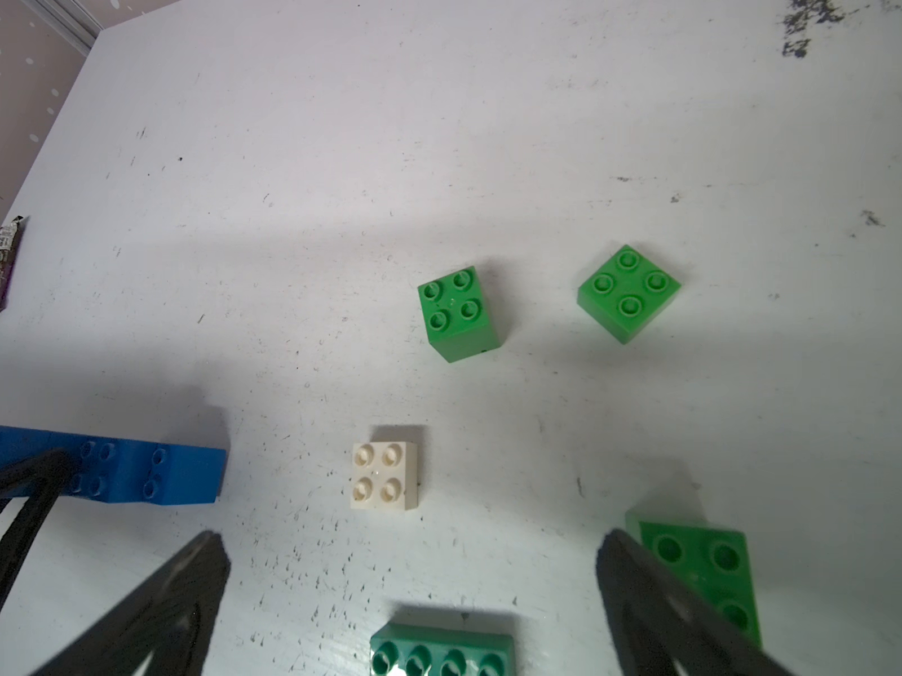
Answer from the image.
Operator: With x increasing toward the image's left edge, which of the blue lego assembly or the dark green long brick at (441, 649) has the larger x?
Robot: the blue lego assembly
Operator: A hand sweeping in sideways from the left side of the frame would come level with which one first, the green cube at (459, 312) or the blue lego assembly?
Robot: the blue lego assembly
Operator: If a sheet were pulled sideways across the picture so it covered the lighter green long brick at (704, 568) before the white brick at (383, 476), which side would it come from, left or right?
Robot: right
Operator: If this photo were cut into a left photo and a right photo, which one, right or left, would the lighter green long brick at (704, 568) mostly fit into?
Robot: right
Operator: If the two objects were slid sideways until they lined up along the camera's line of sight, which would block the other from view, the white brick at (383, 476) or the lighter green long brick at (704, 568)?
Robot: the lighter green long brick
